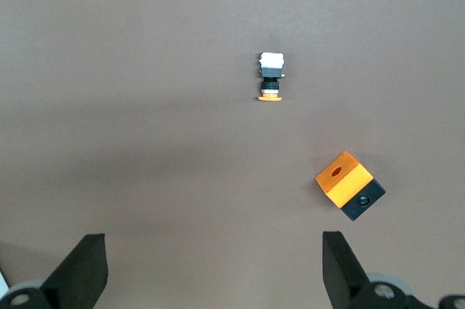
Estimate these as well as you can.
- Locate an orange block and estimate the distance from the camera (centimetres). Answer in JSON.
- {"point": [349, 181], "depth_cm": 56.2}
